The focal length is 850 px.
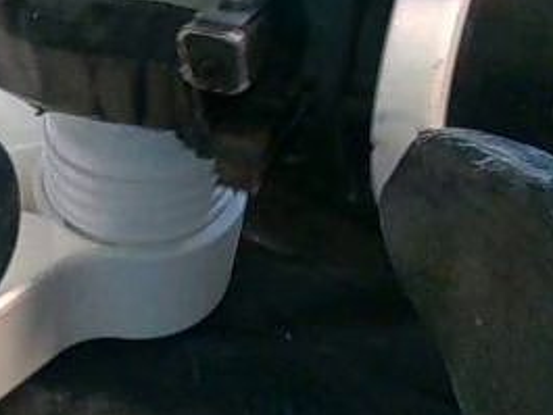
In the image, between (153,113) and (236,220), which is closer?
(153,113)

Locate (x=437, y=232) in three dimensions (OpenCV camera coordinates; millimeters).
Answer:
(17, 2, 93)

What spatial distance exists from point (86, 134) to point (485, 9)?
7.2 cm

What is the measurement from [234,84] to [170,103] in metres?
0.015

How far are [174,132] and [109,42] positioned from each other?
0.018 m

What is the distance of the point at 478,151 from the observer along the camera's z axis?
89 millimetres

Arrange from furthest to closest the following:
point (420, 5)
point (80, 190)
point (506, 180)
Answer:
point (80, 190) → point (420, 5) → point (506, 180)

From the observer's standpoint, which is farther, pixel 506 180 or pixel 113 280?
pixel 113 280

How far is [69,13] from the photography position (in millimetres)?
132

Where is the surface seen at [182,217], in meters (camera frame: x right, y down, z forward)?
(-0.019, 0.002, 0.168)

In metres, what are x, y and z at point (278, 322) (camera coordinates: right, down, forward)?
(0.000, 0.026, 0.196)

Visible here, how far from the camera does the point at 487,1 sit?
0.123m

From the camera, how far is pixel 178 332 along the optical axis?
0.190m

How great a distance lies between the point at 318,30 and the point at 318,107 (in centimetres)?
1.3

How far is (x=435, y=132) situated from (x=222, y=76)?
37 millimetres

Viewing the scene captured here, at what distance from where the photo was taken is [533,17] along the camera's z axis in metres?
0.120

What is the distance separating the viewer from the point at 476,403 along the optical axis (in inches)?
3.40

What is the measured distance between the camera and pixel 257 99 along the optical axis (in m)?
0.135

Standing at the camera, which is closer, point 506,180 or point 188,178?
point 506,180

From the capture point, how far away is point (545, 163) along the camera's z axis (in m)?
0.082

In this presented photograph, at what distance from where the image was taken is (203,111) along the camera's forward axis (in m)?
0.133

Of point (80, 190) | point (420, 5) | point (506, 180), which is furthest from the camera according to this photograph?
point (80, 190)
